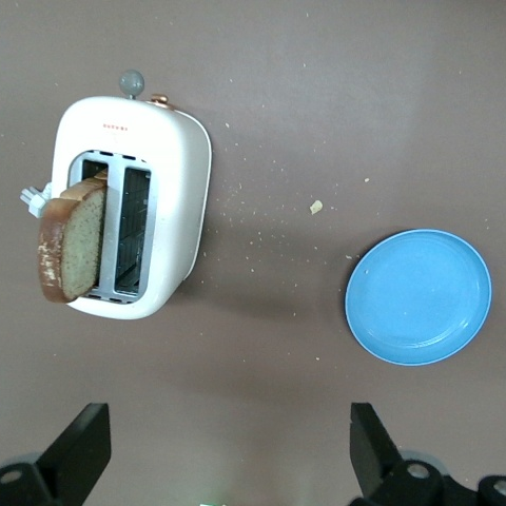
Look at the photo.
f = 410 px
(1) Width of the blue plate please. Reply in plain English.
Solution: Probably around 20 centimetres.
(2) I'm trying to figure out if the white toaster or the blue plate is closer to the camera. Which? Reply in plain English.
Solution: Looks like the white toaster.
